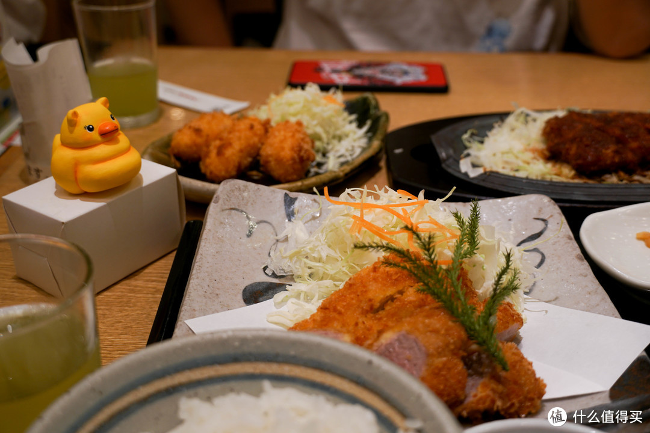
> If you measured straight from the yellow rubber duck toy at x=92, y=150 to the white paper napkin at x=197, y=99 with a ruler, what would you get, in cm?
roughly 33.8 cm
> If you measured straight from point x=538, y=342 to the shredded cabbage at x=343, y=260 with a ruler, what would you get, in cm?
roughly 12.2 cm
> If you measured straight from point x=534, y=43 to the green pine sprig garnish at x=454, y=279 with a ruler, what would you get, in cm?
roughly 72.1 cm
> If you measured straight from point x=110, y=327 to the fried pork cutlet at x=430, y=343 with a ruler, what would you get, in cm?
roughly 18.7 cm
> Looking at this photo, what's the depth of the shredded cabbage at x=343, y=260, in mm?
roughly 430 mm
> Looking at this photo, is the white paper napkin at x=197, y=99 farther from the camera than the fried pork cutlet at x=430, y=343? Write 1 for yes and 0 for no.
1
